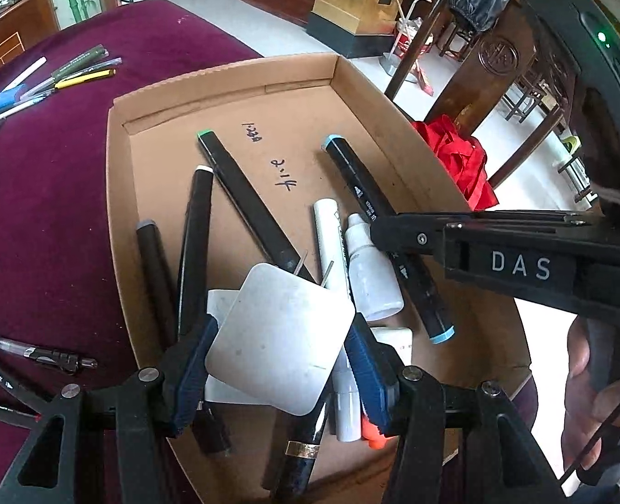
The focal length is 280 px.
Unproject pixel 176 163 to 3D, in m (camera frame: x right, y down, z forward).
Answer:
(-0.097, -0.065, 0.184)

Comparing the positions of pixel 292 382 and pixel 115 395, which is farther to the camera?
pixel 292 382

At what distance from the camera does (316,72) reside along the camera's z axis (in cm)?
22.2

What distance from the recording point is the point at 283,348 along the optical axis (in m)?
0.10

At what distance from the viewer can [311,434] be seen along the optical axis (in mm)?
122

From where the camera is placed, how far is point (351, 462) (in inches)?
5.16

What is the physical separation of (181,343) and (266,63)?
0.21 meters

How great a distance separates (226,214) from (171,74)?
0.20 m

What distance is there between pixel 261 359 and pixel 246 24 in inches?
97.19

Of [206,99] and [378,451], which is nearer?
[378,451]

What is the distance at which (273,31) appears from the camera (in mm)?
1669

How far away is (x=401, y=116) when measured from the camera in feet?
0.62

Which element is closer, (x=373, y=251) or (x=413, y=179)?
(x=373, y=251)

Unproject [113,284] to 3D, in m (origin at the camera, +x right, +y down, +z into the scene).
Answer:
(-0.125, 0.022, 0.148)

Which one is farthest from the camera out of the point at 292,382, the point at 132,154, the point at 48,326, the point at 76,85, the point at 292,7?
the point at 292,7

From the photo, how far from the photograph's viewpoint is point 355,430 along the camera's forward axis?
5.06 inches

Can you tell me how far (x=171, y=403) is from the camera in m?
0.06

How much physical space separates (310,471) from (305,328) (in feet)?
0.29

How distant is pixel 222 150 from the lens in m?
0.18

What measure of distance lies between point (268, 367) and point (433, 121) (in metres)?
0.70

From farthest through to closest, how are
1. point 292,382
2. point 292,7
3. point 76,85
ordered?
point 292,7 → point 76,85 → point 292,382

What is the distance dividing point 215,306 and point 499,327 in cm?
18.4

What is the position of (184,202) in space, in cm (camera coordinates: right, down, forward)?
(-8.4, -3.3, 17.3)
